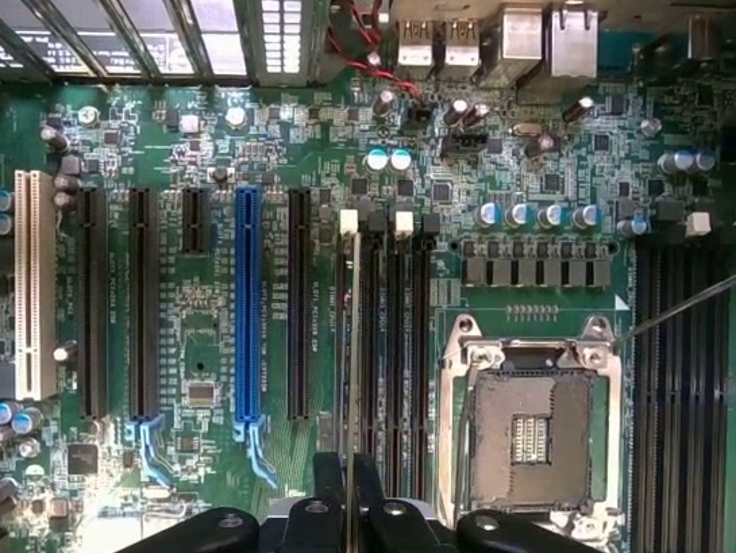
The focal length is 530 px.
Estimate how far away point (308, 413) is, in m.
0.212
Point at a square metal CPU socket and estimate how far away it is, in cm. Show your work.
Location: (530, 414)
Edges: (527, 511), (534, 371)
Span in pixels = √((534 − 527)² + (511 − 371)²) = 140 px
Actual span ≈ 5.8 cm
Distance = focal length × actual span ÷ span in pixels = 530 × 5.8 ÷ 140 = 22.0 cm
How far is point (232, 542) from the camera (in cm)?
9.5
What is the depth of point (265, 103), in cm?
21.2
